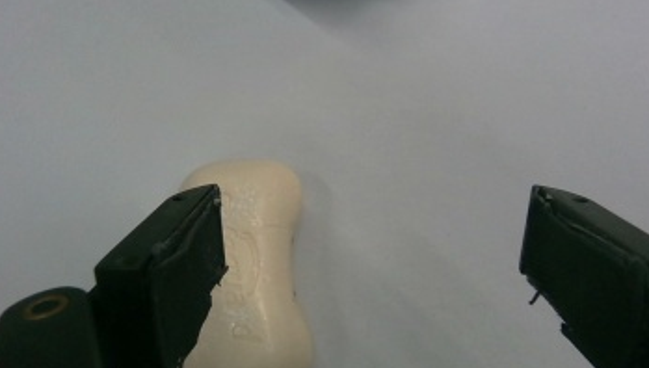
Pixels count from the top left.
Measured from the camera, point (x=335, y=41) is 22 centimeters away.
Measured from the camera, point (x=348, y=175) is 19 centimeters away.
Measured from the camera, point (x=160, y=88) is 21 centimeters away.
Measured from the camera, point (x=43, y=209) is 19 centimeters away.
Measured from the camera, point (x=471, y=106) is 21 centimeters away.
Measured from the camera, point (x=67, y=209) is 19 centimeters away.
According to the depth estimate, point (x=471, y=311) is 17 centimeters from the camera.
